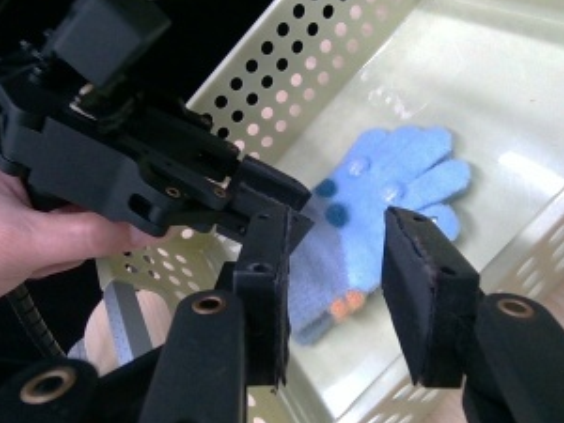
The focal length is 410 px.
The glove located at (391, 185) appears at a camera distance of 21.7 cm.
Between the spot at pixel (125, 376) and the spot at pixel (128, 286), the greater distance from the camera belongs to the spot at pixel (128, 286).
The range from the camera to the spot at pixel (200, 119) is 22.0 cm.
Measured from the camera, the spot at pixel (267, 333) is 7.3 cm away.
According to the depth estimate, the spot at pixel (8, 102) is 14.3 cm from the camera.
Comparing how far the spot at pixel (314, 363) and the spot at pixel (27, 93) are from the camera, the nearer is the spot at pixel (27, 93).
